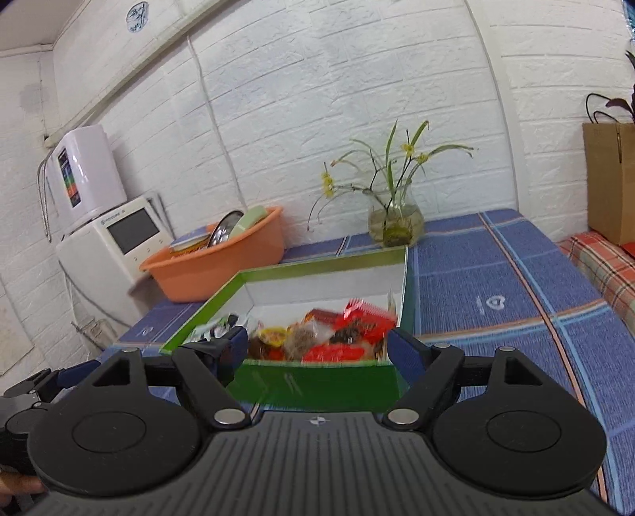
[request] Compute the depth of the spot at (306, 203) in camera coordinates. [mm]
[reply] 709 millimeters
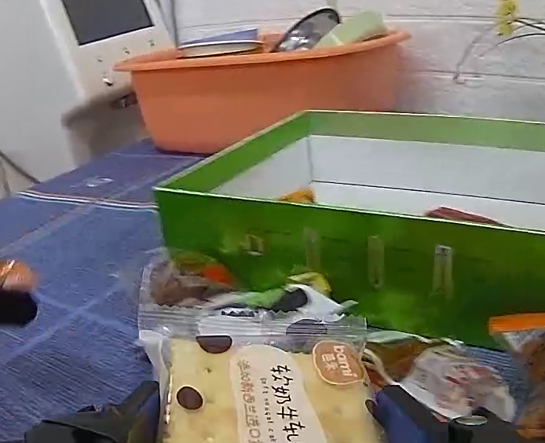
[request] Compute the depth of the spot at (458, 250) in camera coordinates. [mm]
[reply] 271 millimeters
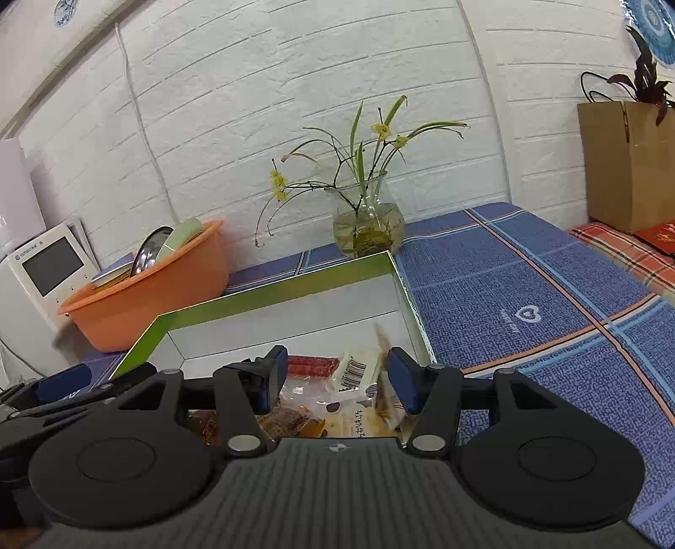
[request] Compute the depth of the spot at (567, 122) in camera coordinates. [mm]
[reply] 464 millimeters
